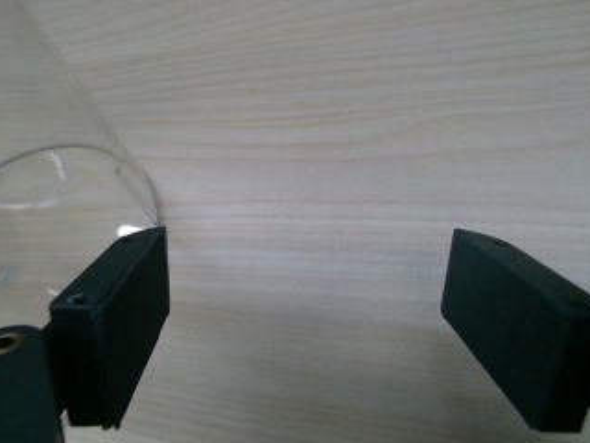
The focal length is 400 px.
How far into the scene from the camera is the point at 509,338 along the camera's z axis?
7.6 cm

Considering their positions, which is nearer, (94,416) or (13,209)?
(94,416)

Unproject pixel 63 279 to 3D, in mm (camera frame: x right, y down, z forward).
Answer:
(-93, 23, 154)

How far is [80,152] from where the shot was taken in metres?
0.19

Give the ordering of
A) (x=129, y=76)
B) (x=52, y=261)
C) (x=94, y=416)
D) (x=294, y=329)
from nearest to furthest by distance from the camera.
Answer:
(x=94, y=416)
(x=294, y=329)
(x=52, y=261)
(x=129, y=76)

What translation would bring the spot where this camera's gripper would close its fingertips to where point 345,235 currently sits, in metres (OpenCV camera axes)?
(0.016, -0.002, 0.027)

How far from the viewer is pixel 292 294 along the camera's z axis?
0.13 meters

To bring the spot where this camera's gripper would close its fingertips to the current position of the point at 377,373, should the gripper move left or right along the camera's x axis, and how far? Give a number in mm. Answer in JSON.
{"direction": "right", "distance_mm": 23}

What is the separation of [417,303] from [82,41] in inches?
9.85

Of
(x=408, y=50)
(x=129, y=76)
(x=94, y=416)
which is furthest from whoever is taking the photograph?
(x=129, y=76)

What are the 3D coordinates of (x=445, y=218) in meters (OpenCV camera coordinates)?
(0.049, -0.001, 0.136)

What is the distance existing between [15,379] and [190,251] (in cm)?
9.9

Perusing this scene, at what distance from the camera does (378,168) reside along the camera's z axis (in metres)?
0.15

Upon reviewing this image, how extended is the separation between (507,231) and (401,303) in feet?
0.13

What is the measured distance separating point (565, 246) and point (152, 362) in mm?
134

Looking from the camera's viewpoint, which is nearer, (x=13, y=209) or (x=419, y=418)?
(x=419, y=418)

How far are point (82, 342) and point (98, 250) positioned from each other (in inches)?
4.25

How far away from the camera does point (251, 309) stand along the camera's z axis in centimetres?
13.4

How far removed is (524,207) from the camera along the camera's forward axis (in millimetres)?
133

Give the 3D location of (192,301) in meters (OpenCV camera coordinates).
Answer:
(-0.036, 0.028, 0.139)

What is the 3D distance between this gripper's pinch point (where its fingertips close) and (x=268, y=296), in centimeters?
3.1

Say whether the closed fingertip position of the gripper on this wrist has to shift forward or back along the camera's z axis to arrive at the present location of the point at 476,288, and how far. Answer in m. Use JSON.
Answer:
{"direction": "back", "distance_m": 0.028}

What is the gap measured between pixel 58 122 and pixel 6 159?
3.3cm

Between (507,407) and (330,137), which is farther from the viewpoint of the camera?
(330,137)

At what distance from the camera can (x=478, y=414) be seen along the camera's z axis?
0.355 feet

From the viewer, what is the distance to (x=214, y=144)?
17.5 cm

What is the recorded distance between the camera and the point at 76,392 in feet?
0.21
